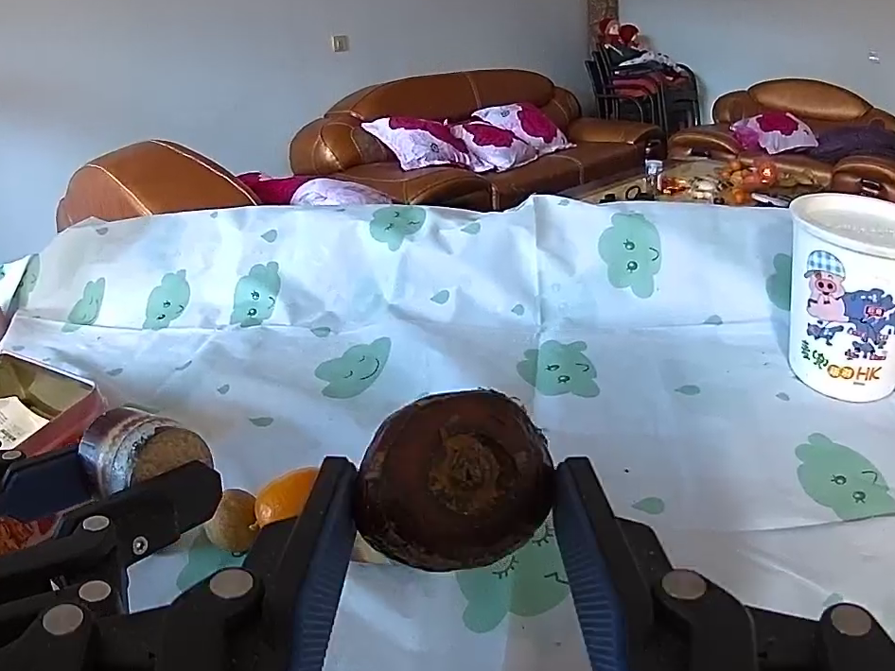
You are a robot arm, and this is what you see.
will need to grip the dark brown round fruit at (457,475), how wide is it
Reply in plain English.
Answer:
Somewhere near 3.9 centimeters.
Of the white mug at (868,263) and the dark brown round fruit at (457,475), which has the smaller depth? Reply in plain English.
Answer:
The dark brown round fruit is closer.
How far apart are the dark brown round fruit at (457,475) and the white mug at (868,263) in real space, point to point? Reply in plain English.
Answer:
I get 24.2 centimeters.
